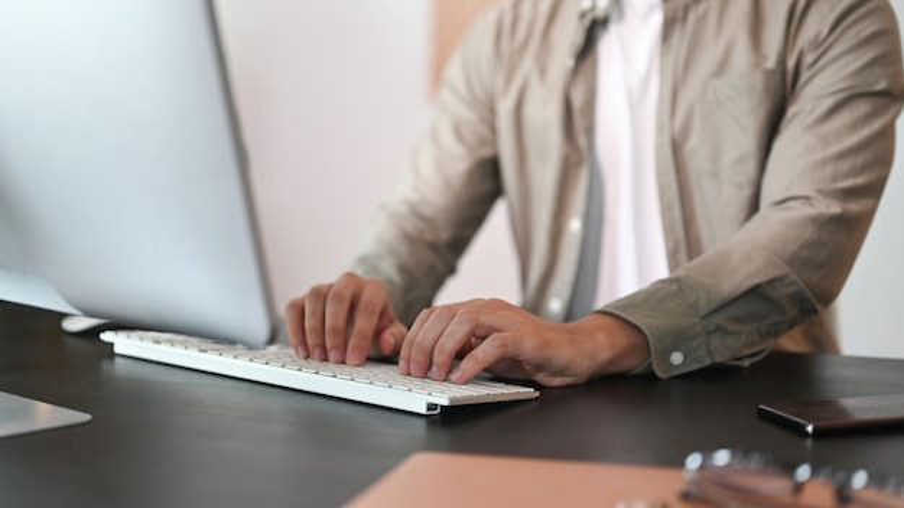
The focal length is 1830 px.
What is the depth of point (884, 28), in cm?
197.6
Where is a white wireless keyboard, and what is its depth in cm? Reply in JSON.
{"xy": [309, 374], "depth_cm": 144.6}
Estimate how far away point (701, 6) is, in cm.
211.7
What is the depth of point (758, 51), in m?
2.067
